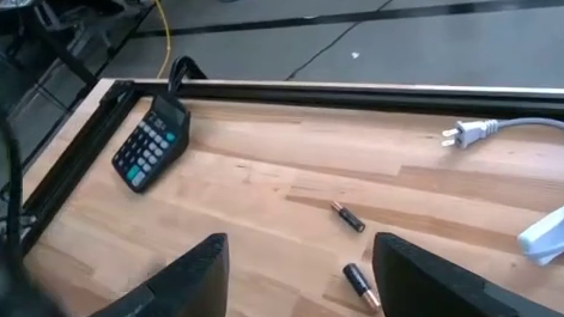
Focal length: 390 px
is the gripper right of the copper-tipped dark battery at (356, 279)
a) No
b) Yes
a) No
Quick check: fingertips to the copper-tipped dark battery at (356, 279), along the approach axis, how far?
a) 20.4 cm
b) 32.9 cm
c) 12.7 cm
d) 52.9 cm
a) 20.4 cm
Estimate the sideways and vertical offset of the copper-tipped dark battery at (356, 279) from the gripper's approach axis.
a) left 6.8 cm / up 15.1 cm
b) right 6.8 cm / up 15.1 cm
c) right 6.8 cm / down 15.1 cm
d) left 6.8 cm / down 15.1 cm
c) right 6.8 cm / down 15.1 cm
